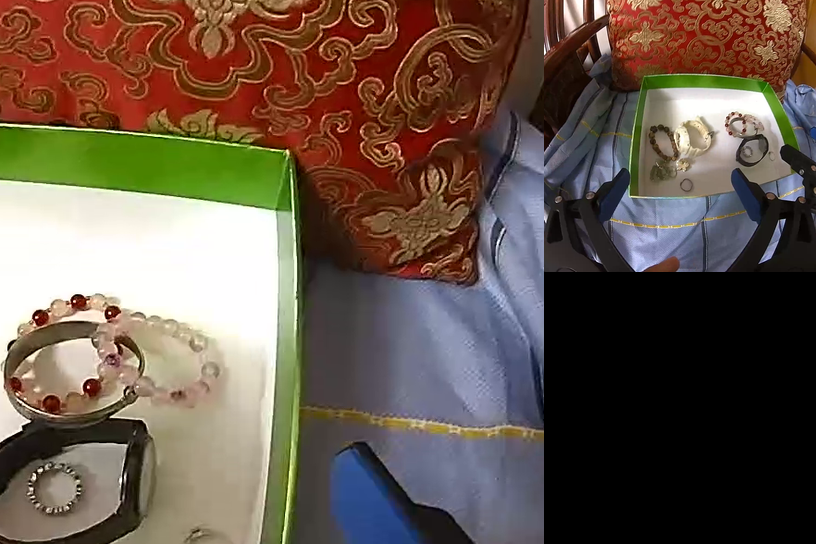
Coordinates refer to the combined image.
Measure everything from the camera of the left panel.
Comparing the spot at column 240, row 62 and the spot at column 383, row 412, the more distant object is the spot at column 383, row 412.
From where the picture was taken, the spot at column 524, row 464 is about 241 mm away.
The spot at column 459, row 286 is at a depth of 314 mm.
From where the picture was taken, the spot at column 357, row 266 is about 295 mm away.
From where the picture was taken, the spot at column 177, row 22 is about 195 mm away.
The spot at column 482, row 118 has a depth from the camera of 251 mm.
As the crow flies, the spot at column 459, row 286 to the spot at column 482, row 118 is 100 mm.
